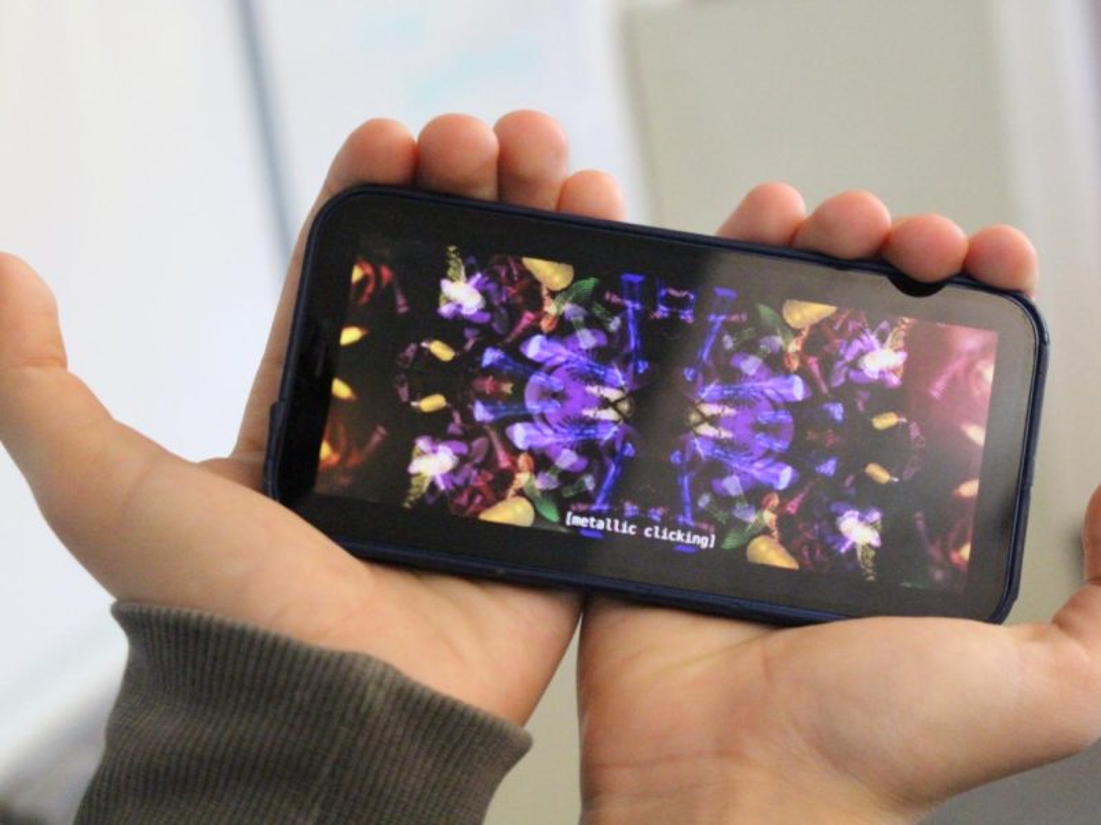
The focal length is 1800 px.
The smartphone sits 0.355 meters from the camera.
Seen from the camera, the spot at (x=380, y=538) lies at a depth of 0.347 meters.
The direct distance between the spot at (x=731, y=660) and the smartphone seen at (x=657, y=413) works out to 0.051 meters.
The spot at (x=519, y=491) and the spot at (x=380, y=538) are 0.028 meters apart.
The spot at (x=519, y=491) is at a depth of 0.353 meters.
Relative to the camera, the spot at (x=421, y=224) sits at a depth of 0.353 meters.
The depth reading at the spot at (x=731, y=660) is 0.344 meters.
